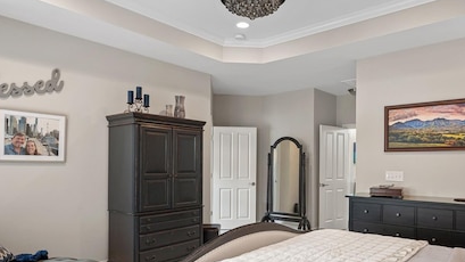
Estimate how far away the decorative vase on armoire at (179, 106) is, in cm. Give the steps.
Edge pixels: (179, 95), (179, 118)
Actual span ≈ 29.2 cm
Apparent span = 118 - 95 = 23 px
Focal length ≈ 340 px
Distance from the camera = focal length · actual span / apparent span = 340 · 29.2 / 23 = 431.7 cm
